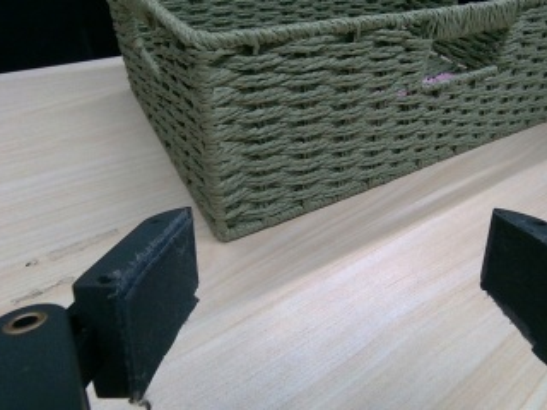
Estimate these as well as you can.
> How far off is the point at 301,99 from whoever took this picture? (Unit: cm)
20.4 cm
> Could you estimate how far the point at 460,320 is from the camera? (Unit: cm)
19.2 cm
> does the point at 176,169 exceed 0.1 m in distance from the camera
Yes
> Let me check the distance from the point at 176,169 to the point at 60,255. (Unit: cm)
9.7 cm
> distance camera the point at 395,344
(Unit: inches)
7.2 in
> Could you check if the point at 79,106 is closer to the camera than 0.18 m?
No
